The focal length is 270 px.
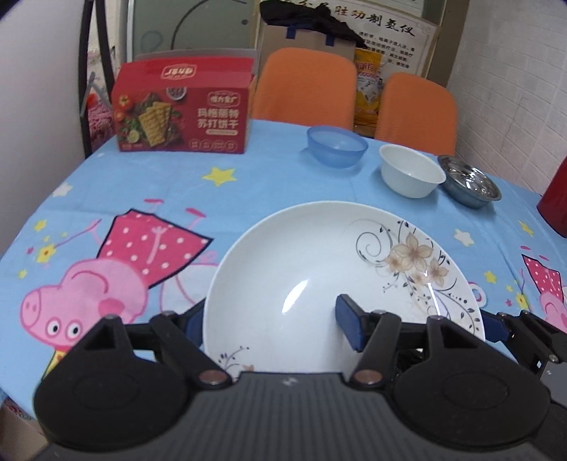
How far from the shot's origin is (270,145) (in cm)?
42.3

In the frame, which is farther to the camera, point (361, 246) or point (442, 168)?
point (442, 168)

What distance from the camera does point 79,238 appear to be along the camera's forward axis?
22.2 centimetres

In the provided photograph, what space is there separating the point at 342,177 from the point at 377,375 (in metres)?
0.346

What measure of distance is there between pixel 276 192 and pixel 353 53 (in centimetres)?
101.2

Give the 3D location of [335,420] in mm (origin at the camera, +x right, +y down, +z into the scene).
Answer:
(9, 39, 45)

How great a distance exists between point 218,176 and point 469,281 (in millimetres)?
347

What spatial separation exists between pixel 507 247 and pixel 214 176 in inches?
18.35

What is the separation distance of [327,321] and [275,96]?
0.865 m

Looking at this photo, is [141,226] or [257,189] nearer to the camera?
[141,226]

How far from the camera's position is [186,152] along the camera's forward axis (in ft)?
1.228

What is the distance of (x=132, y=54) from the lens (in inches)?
41.85

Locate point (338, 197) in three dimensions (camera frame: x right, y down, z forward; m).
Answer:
(0.059, -0.050, 0.340)

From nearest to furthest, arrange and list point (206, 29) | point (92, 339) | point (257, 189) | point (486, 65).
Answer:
1. point (92, 339)
2. point (257, 189)
3. point (486, 65)
4. point (206, 29)

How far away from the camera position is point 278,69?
786mm

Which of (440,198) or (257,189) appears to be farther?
(440,198)

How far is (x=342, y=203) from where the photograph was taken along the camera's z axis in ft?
0.575

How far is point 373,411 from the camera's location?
47 mm

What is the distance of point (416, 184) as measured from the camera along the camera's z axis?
33.2 cm

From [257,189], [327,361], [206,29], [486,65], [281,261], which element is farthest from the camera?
[206,29]

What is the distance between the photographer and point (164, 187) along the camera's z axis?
1.000ft

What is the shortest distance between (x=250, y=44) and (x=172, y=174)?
1186mm

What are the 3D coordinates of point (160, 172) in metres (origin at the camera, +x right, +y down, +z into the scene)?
(-0.186, -0.089, 0.329)
